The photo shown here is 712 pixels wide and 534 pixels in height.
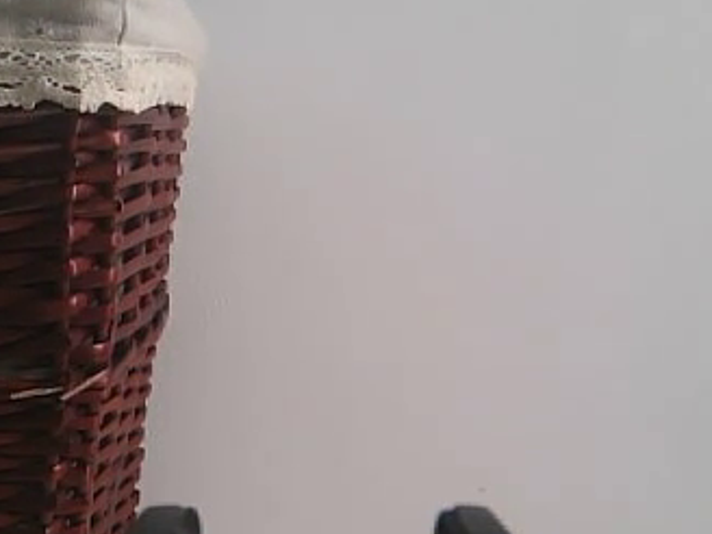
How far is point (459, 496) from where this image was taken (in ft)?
2.23

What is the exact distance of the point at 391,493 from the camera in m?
0.68

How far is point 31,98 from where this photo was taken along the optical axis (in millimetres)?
359

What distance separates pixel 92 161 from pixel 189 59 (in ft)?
0.31

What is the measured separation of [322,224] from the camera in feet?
2.11

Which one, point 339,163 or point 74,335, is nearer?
point 74,335

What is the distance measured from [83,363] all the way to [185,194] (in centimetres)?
24.1

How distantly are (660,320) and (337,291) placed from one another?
0.643 feet

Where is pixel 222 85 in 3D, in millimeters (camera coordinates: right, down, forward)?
(-78, -106, 624)

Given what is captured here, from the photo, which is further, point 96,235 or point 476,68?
point 476,68

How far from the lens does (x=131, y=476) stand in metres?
0.52

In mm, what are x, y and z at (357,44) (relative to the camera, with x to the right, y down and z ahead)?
(0, -128, 621)

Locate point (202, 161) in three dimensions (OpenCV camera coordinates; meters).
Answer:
(-0.091, -0.063, 0.633)

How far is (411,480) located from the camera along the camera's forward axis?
0.68m

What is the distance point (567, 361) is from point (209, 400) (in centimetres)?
22.2

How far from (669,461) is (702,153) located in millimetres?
191

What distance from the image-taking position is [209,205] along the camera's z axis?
63.9 cm

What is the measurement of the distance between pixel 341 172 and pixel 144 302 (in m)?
0.20

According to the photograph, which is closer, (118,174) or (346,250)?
(118,174)

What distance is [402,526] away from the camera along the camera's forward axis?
68.2 centimetres

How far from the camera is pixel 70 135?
372mm
